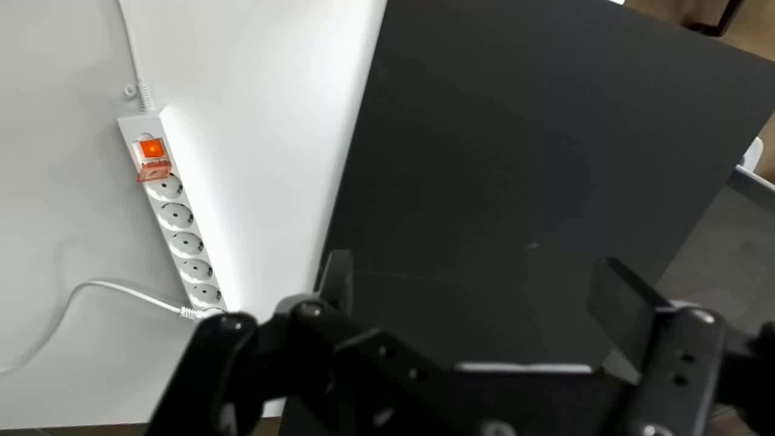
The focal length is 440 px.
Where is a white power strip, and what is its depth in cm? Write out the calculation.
Location: (143, 134)
Opposite edges: (158, 219), (191, 207)
Span in the image = sqrt((191 - 158)^2 + (219 - 207)^2) = 35 px
Real span ≈ 4.3 cm
Depth = focal length * real span / span in the image = 440 * 4.3 / 35 = 54.1 cm
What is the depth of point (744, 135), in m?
0.698
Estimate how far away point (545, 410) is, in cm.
8.4
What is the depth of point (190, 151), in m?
0.548
